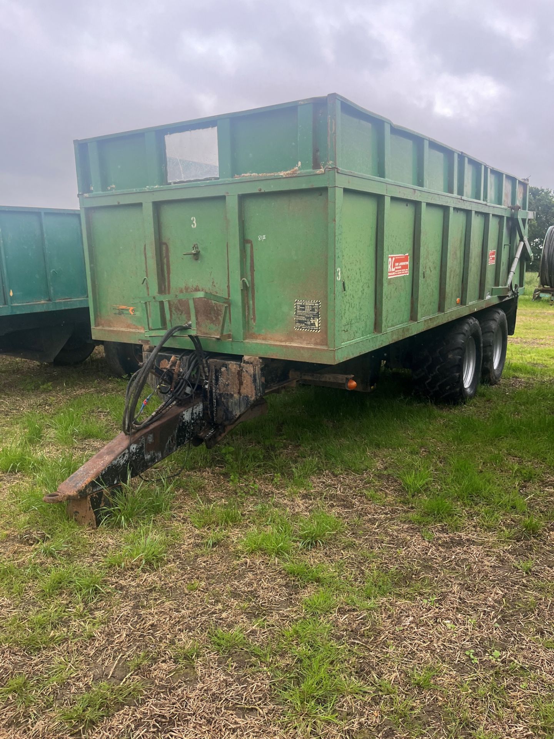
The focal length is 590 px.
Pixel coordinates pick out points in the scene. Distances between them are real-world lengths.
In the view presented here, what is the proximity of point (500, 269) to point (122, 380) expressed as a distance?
16.3 ft

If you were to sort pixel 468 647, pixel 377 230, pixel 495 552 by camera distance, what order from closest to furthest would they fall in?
1. pixel 468 647
2. pixel 495 552
3. pixel 377 230

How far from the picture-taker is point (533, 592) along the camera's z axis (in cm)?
300

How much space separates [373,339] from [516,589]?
1.85 metres

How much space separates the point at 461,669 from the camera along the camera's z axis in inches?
96.8

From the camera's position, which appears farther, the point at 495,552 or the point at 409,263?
the point at 409,263

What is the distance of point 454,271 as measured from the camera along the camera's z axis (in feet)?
19.3

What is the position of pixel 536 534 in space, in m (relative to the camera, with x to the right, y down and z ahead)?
(1.57, 0.99, 3.59)

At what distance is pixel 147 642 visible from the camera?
8.53 ft

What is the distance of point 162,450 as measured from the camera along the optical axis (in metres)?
3.90

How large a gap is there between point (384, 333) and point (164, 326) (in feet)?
5.31

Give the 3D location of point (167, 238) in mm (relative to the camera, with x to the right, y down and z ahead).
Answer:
(-786, -945, 4289)

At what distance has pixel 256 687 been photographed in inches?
92.0

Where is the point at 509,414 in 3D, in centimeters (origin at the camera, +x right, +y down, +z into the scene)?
(229, 44, 585)

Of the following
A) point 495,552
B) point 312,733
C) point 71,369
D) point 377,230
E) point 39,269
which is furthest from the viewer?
point 71,369

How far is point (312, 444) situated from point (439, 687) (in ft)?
8.88

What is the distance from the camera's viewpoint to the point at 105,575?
10.1 ft

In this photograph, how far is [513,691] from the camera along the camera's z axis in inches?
92.1

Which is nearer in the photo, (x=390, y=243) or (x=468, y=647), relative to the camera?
(x=468, y=647)

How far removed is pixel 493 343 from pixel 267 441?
11.7 feet

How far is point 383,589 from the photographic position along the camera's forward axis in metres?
2.97

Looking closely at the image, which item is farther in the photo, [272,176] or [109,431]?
[109,431]

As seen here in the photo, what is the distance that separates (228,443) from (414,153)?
9.19 feet
